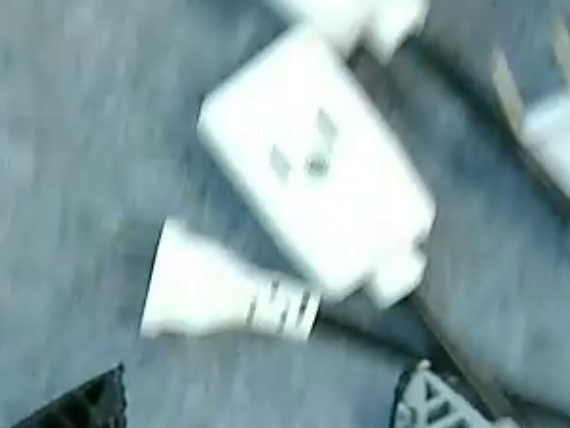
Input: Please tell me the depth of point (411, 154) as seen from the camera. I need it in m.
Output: 0.20 metres
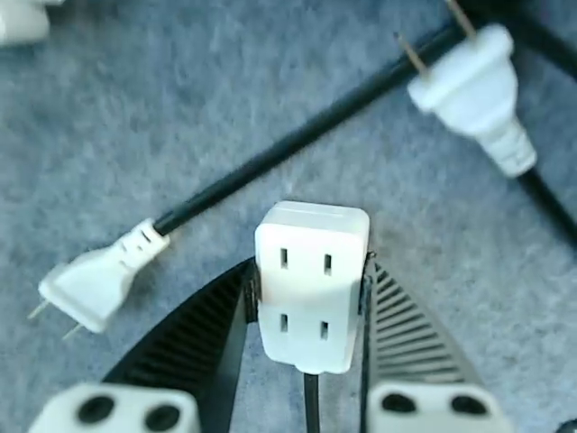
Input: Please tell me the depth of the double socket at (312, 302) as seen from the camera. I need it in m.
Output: 0.13 metres
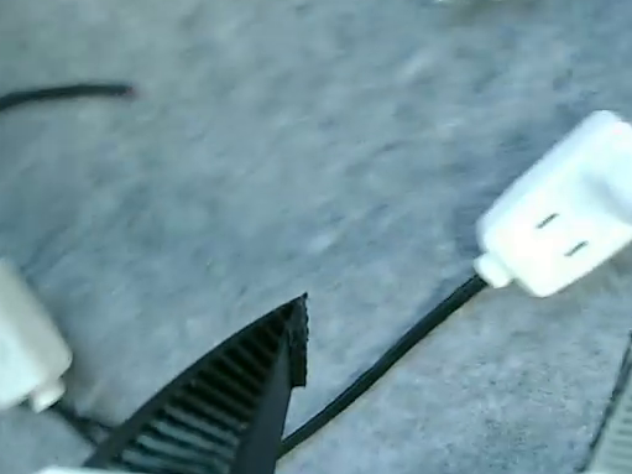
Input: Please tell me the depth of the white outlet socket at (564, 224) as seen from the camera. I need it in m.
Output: 0.16 metres
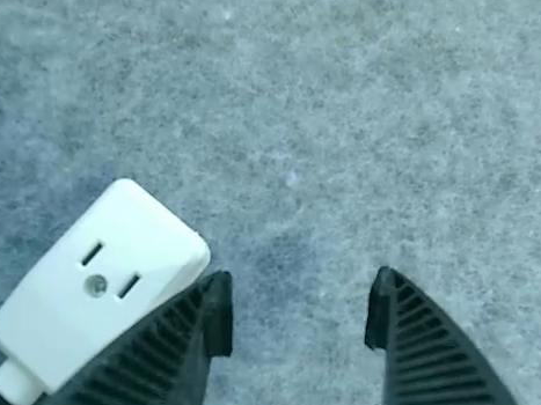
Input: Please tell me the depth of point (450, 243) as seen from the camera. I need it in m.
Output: 0.15 metres
